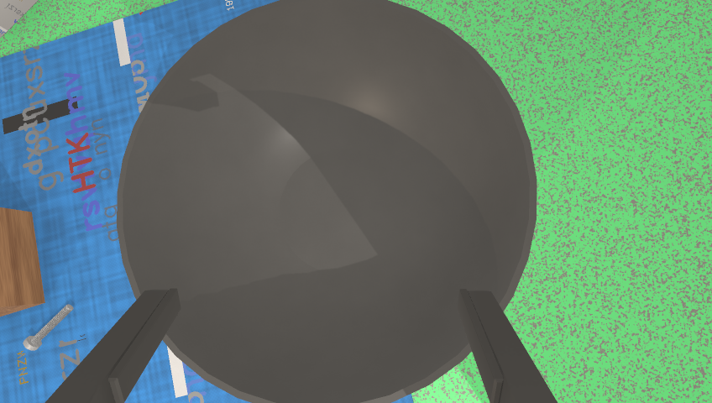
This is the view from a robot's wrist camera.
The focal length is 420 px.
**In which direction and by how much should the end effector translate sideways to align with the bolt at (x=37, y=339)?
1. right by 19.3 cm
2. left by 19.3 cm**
2. left by 19.3 cm

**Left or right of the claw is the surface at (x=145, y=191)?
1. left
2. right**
1. left

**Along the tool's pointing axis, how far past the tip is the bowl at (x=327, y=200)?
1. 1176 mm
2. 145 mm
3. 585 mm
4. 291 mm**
2. 145 mm

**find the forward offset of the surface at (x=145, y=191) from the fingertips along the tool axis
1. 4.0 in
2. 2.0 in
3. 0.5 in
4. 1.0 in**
1. 4.0 in

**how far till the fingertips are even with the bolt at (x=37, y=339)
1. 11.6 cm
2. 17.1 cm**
1. 11.6 cm

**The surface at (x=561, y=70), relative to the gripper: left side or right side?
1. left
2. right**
2. right

